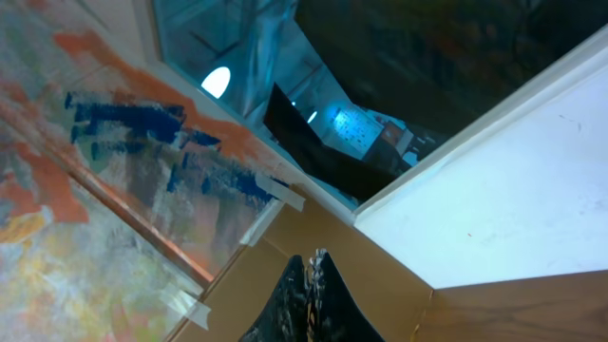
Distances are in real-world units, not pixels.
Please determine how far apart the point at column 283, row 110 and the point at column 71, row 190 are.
about 68.5 centimeters

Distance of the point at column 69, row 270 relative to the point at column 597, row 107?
about 117.4 centimeters

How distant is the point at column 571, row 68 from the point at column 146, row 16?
about 116.6 centimeters

